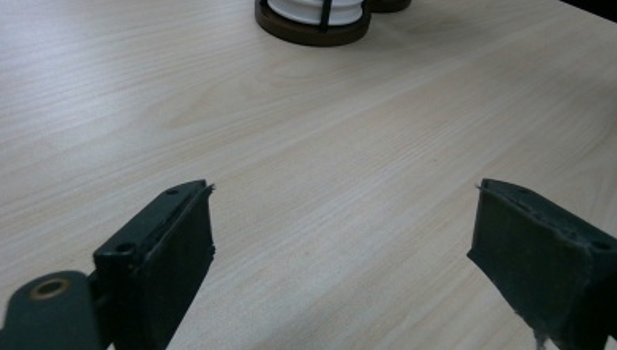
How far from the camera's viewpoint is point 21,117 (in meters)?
0.197

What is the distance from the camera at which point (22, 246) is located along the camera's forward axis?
146 millimetres

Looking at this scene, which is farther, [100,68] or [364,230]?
[100,68]

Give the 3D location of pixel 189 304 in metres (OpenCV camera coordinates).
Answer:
(-0.028, 0.031, 0.082)

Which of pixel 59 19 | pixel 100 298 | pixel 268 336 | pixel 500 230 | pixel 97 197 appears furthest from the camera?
pixel 59 19

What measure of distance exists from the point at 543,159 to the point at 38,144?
0.983 ft

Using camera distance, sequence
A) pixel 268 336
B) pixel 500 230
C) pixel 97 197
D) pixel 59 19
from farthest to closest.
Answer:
pixel 59 19
pixel 97 197
pixel 268 336
pixel 500 230

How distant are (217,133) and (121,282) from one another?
5.90 inches

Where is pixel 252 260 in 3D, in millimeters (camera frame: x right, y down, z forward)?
(-25, 38, 153)

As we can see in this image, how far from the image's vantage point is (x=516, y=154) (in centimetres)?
22.0

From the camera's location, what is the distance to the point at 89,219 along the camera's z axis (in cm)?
15.8

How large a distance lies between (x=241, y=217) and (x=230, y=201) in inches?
0.44

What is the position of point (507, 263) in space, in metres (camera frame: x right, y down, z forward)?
(0.049, 0.022, 0.084)

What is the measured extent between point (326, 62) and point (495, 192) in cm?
20.9

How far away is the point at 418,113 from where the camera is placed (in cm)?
23.9

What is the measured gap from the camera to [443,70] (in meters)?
0.283

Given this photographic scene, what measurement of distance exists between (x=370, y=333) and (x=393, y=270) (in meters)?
0.031

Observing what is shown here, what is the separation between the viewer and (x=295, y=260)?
0.507 feet

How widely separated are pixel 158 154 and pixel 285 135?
0.236ft

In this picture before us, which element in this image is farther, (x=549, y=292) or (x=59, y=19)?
(x=59, y=19)

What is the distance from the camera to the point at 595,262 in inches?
2.42

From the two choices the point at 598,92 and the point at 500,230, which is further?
the point at 598,92

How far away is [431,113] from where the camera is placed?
241 mm
